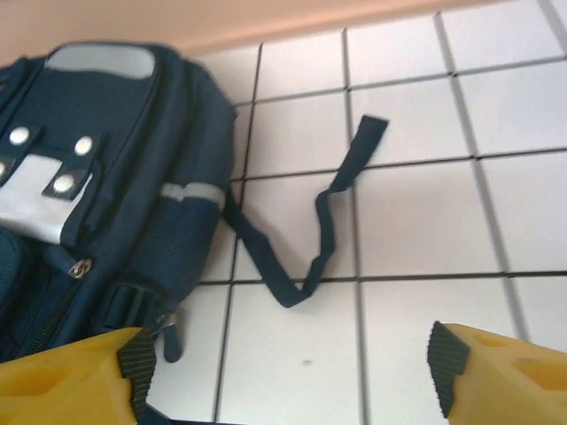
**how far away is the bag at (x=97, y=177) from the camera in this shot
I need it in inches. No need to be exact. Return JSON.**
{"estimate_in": 9}

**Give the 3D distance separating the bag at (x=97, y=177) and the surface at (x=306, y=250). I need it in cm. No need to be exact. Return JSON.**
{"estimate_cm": 16}

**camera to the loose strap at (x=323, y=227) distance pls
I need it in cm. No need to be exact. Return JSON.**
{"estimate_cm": 28}

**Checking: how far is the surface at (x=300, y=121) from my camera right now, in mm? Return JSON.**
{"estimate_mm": 347}

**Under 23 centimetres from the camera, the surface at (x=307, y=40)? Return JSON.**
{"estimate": false}

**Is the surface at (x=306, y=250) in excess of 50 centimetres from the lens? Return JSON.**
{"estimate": false}

